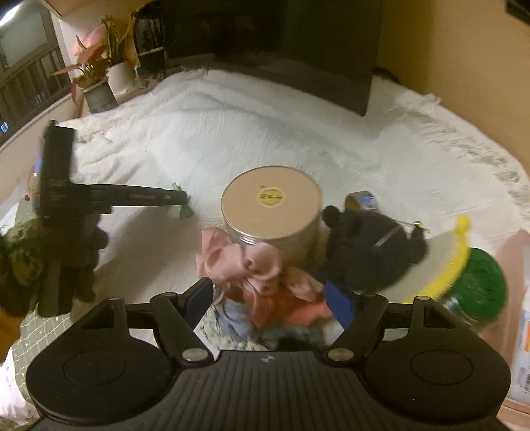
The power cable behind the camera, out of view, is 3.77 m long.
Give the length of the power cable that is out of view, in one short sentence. The power cable is 3.77 m long.
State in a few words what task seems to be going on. Picking up items from a pile
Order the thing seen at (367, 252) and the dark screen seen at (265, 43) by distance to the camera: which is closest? The thing seen at (367, 252)
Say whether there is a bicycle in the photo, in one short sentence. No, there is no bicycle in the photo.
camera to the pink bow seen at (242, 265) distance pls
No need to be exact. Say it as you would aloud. Sixteen centimetres
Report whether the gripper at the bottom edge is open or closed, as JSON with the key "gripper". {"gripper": "open"}
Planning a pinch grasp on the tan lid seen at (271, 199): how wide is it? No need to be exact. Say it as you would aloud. Seven centimetres
